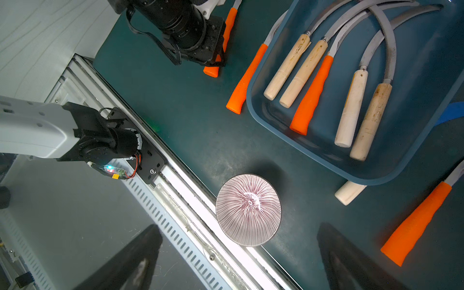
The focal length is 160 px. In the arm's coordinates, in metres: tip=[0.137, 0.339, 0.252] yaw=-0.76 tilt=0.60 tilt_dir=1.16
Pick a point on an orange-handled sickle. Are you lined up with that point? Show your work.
Orange-handled sickle: at (417, 223)
Spot straight below the gripper: (260, 185)
Offset right in the image ≈ 0.248 m
Offset up in the image ≈ -0.051 m
Image right, in the arm's axes = (cos(yaw), sin(yaw)) = (cos(-0.76), sin(-0.76)) = (0.725, -0.689)
Image up, in the arm's axes = (-sin(yaw), cos(yaw)) = (0.689, 0.725)
Move = offset right × image right + offset up × image up = 0.248 × (0.725, -0.689) + (-0.051) × (0.689, 0.725) = (0.145, -0.208) m
New position = tip + move = (0.137, 0.339) + (0.145, -0.208) = (0.282, 0.131) m
Length of the move = √(0.145² + (-0.208)²) = 0.254 m
Lined up (within 0.02 m)? 0.254 ≥ 0.02, so no
